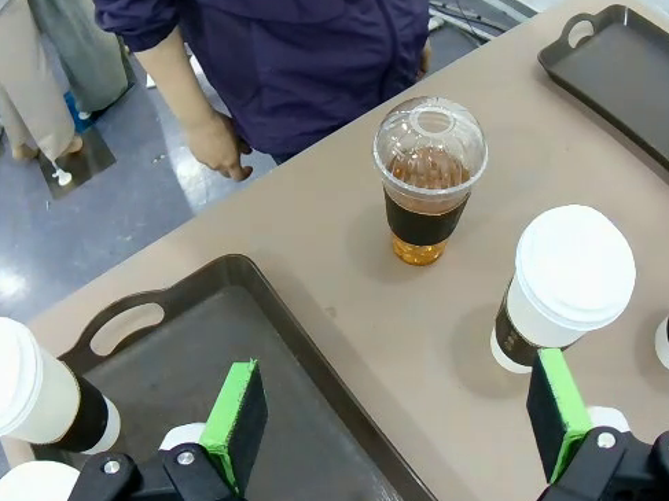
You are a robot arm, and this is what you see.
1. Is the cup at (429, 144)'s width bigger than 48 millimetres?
Yes.
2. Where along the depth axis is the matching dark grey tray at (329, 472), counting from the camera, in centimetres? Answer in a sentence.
The distance from the camera to the matching dark grey tray at (329, 472) is 39.0 centimetres.
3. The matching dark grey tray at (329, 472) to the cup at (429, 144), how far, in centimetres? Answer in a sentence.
The estimated distance from the cup at (429, 144) to the matching dark grey tray at (329, 472) is 28.5 centimetres.
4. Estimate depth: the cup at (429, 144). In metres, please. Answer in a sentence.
The cup at (429, 144) sits 0.369 metres from the camera.
